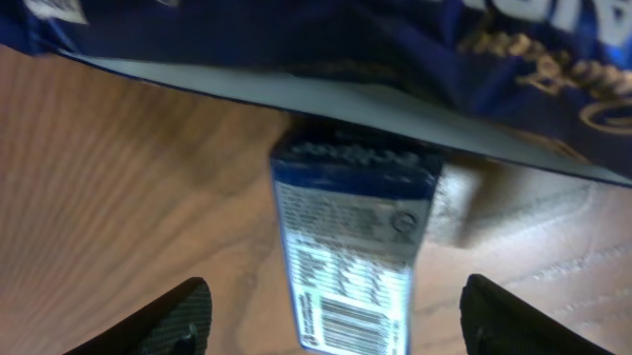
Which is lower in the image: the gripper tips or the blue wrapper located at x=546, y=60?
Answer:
The gripper tips.
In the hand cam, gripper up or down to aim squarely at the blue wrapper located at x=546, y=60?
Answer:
Up.
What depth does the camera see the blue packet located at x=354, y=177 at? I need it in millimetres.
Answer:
Approximately 72 millimeters.
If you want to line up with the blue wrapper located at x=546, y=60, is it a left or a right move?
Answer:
Right.
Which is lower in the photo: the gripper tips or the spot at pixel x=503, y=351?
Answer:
The spot at pixel x=503, y=351.
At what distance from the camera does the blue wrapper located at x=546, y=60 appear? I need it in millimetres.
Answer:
Approximately 49 millimeters.
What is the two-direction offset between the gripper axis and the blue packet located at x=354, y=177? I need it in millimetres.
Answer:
Right: 5 millimeters / up: 41 millimeters.
